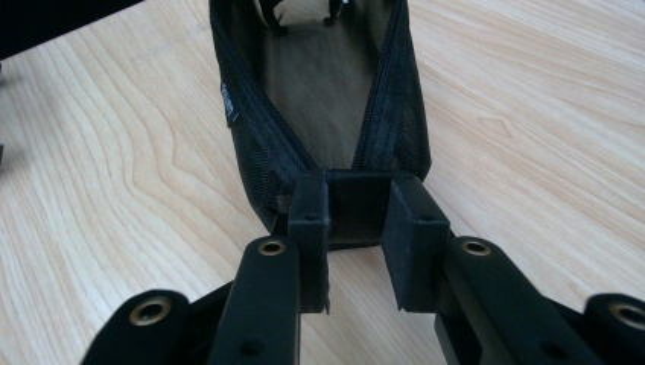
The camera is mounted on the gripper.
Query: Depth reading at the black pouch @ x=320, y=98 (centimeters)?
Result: It's about 22.2 centimetres away.
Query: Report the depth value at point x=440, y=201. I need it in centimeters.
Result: It's about 17.6 centimetres away.
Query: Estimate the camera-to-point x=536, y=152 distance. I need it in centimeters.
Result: Approximately 18.9 centimetres.
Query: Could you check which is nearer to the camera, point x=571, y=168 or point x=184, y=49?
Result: Point x=571, y=168 is in front.
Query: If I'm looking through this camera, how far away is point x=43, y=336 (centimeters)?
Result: That's 15.1 centimetres.
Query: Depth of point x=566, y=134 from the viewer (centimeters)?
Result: I'd estimate 19.5 centimetres.
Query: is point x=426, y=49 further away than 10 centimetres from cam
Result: yep
